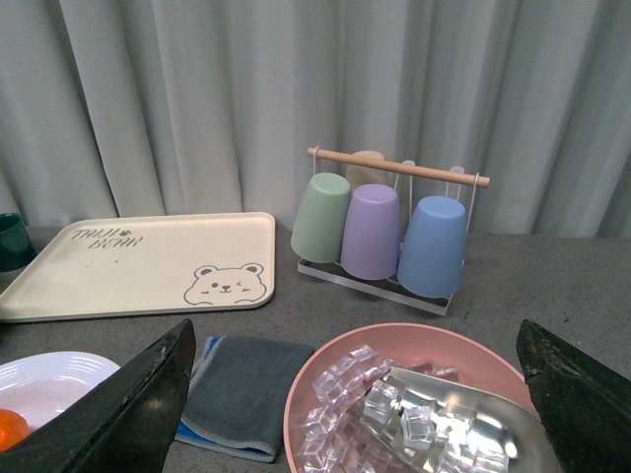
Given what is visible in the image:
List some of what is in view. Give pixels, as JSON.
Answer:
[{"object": "orange", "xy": [11, 429]}]

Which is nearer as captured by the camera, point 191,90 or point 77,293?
point 77,293

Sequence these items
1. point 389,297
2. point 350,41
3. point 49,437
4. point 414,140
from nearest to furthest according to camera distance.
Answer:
1. point 49,437
2. point 389,297
3. point 350,41
4. point 414,140

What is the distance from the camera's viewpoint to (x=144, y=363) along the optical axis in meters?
0.08

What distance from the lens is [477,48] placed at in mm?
569

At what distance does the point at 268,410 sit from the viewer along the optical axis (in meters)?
0.38

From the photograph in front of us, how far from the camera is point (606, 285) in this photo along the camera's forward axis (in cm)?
58.8

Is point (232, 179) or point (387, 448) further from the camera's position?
point (232, 179)

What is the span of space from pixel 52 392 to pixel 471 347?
1.383 ft

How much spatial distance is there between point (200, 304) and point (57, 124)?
0.39 metres

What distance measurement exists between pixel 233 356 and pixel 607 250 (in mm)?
653

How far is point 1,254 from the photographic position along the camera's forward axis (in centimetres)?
60.8

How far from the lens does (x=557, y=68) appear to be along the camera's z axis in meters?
0.58

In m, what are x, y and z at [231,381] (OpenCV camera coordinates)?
(-0.091, 0.151, 0.419)

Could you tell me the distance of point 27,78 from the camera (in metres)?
0.58

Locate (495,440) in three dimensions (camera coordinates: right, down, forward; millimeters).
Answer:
(126, 141, 274)

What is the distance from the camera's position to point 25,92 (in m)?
0.59

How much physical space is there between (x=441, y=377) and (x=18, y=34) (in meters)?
0.70
